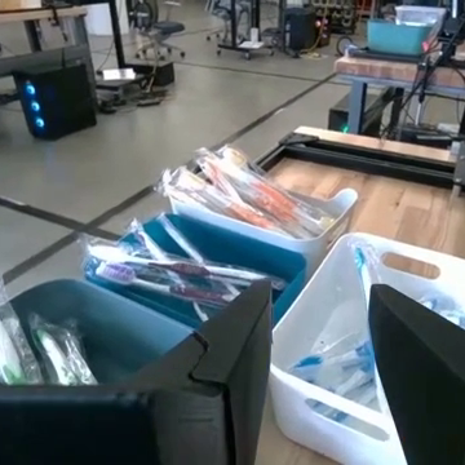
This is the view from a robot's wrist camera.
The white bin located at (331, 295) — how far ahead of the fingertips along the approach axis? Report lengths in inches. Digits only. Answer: 10.5
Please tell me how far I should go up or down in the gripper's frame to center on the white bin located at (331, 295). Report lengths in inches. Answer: down 5.4
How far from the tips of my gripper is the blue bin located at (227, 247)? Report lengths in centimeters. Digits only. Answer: 34.5
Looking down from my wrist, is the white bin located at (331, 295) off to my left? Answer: no
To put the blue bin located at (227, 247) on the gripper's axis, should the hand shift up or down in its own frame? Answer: down
